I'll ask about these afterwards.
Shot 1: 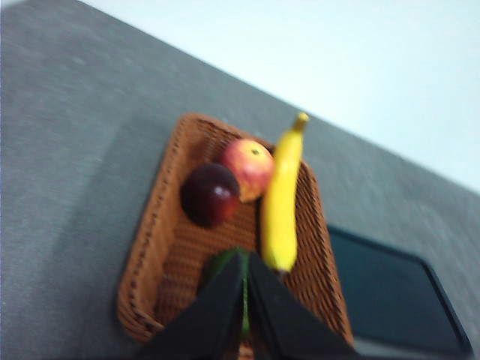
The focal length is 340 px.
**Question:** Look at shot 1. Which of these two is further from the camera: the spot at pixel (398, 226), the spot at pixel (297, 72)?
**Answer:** The spot at pixel (297, 72)

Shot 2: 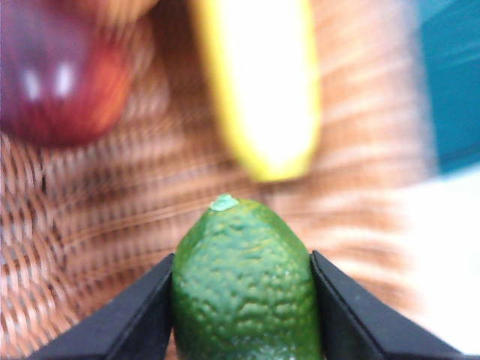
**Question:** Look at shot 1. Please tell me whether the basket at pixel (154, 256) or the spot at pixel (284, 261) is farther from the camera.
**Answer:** The spot at pixel (284, 261)

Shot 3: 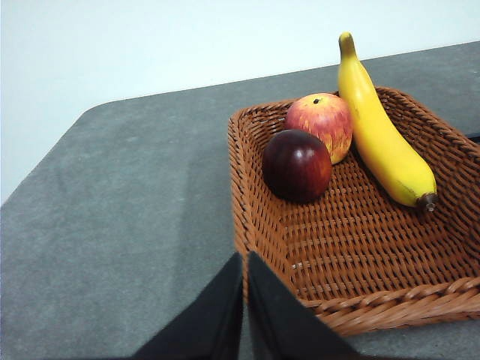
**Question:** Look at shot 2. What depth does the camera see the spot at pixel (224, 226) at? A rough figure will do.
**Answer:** 10 cm

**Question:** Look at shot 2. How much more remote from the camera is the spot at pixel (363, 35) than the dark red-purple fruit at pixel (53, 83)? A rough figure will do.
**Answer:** 2 cm

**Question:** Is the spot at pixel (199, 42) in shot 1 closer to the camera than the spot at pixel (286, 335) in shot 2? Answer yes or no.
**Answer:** No

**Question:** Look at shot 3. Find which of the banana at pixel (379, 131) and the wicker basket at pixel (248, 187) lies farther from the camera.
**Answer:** The banana

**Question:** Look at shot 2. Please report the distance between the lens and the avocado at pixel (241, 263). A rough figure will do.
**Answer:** 9 cm

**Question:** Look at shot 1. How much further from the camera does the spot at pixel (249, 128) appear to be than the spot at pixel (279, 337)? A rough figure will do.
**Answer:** 53 cm

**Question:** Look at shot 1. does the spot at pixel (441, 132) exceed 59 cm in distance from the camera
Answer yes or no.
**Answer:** Yes

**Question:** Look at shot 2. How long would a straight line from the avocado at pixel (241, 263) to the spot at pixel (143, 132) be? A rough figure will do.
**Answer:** 12 cm

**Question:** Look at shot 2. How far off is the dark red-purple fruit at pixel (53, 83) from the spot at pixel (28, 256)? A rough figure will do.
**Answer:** 9 cm

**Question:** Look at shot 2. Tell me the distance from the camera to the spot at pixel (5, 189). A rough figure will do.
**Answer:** 16 cm

